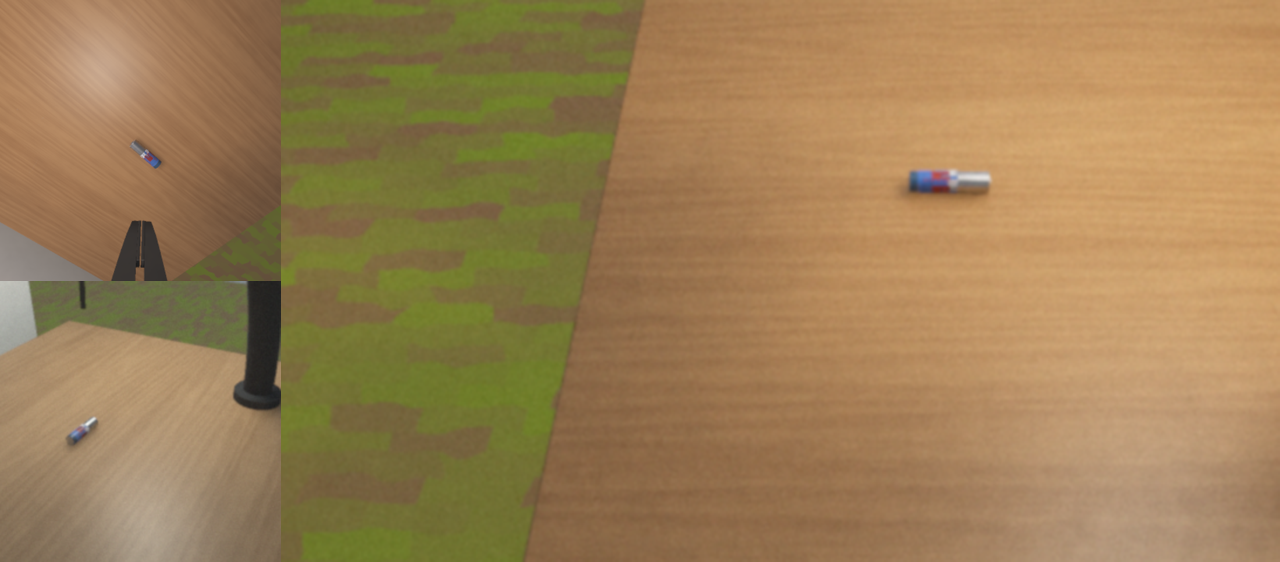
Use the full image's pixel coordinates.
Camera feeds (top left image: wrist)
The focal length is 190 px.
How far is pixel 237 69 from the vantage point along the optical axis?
1.032 feet

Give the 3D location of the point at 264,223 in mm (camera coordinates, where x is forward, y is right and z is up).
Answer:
(1396, 958, -662)

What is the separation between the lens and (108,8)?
0.304 meters

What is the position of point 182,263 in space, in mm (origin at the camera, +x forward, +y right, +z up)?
(441, 105, -314)

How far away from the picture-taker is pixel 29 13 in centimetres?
31.3

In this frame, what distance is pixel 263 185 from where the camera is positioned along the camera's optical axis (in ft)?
1.205

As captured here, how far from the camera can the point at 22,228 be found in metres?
0.439

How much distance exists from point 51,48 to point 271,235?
1.854 metres

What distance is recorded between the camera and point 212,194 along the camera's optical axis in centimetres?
38.0

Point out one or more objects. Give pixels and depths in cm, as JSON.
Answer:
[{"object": "battery", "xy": [145, 153], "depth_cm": 34.5}]

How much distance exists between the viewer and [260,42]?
0.303m

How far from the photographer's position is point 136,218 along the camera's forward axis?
0.410 metres

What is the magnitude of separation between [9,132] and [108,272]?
0.414m
